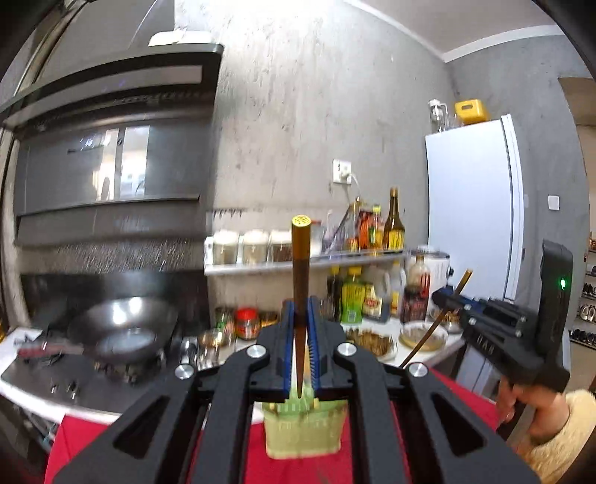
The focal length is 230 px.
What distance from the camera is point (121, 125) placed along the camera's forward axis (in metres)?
0.494

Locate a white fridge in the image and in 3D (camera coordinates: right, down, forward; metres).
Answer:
(473, 208), at (0.813, -0.195, 0.818)

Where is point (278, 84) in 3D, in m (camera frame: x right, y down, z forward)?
(-0.075, -0.655, 0.727)

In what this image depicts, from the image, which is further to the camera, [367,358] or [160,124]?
[160,124]

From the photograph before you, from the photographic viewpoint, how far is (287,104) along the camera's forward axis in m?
0.755

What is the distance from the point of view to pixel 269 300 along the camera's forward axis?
2.741ft

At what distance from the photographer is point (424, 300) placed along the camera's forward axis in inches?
31.97

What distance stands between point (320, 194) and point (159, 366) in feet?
2.653

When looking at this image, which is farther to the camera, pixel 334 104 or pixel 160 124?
pixel 334 104

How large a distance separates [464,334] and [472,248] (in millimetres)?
965

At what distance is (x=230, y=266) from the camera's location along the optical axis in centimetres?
64.3

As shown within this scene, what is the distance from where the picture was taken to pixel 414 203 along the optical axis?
1.052 metres

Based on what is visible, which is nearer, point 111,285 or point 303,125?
point 111,285

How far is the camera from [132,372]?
1.417 ft

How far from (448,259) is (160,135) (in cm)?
122.4

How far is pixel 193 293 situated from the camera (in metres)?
0.724

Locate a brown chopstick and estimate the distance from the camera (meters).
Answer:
(301, 260), 0.084 meters

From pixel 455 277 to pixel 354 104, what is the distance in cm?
94.9

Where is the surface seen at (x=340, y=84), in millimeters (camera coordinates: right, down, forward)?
(193, -748, 819)

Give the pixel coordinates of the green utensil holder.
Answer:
(304, 428)
